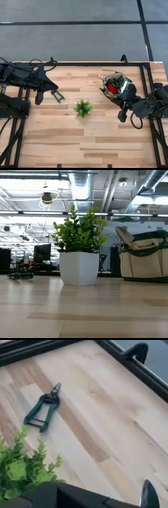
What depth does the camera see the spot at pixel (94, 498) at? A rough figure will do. 81 mm.
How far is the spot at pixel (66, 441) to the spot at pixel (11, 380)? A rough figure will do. 235 mm.
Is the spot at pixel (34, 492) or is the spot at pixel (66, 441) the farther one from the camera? The spot at pixel (66, 441).
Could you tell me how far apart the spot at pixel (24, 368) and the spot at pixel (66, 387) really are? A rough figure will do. 133 mm.
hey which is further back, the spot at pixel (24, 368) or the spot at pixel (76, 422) The spot at pixel (24, 368).
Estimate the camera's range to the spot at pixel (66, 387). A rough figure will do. 649 mm.
